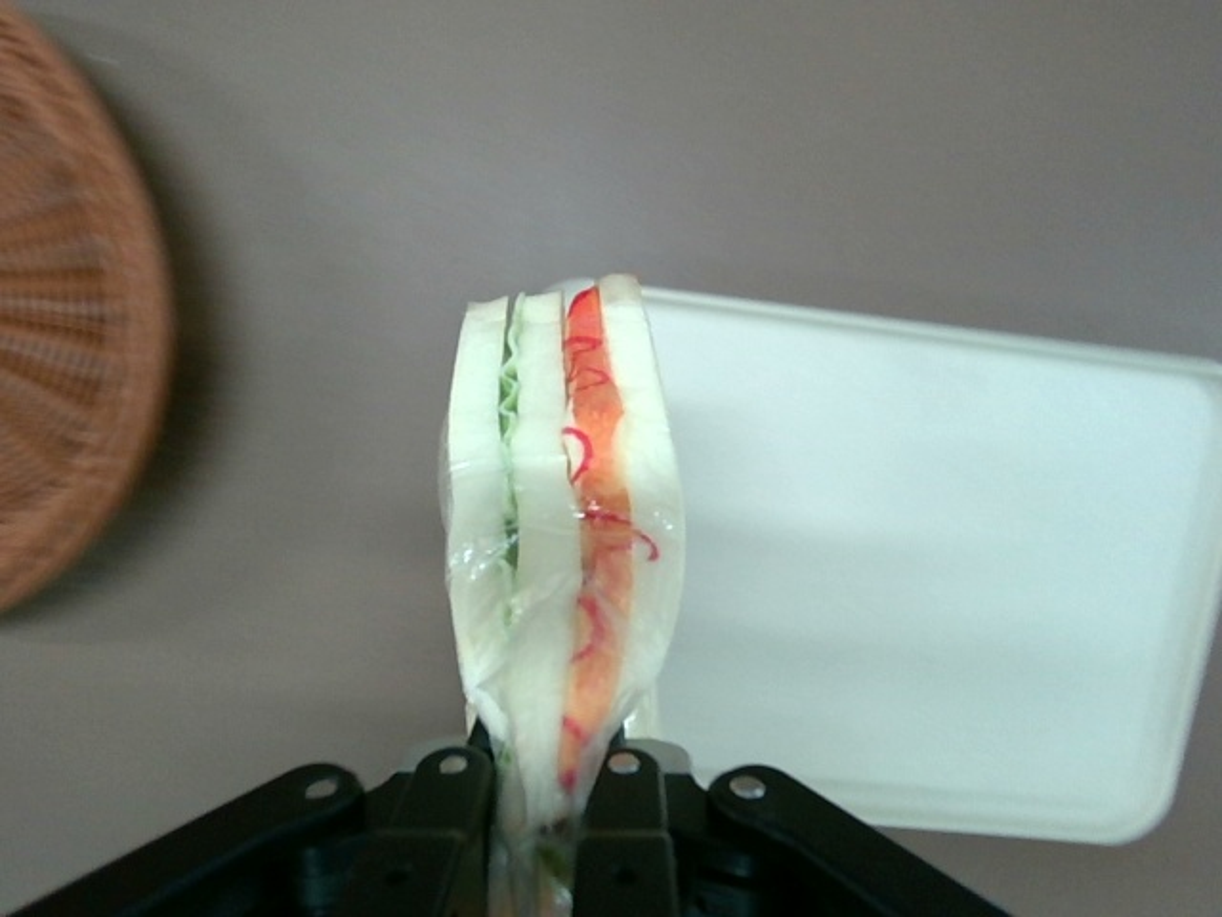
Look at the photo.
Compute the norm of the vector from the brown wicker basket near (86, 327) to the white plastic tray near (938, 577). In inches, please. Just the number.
17.2

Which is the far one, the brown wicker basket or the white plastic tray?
white plastic tray

